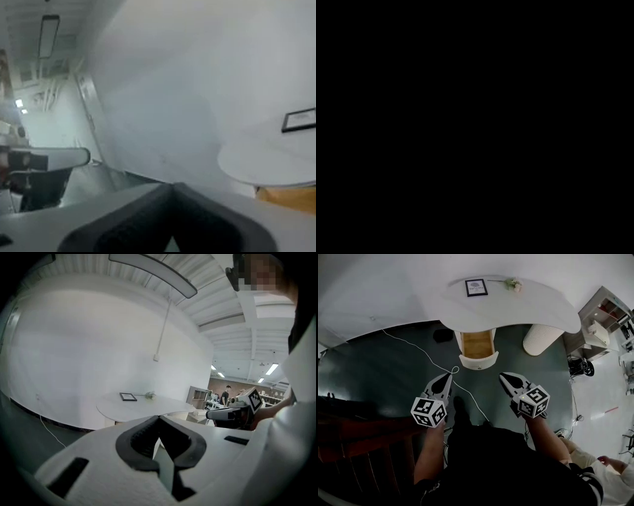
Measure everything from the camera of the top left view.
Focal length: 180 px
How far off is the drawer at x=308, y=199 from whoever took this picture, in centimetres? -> 48 cm.
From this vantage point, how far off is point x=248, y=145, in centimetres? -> I'd say 68 cm.
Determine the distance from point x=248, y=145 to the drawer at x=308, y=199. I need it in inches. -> Approximately 12 in.
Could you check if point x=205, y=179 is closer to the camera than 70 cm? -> no
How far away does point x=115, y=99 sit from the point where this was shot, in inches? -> Approximately 93 in.
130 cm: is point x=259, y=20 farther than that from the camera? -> no
